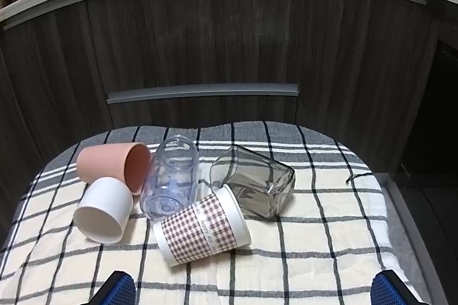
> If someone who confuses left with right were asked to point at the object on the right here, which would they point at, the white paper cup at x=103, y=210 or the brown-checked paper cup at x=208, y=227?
the white paper cup
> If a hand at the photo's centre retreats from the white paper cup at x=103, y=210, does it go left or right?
right
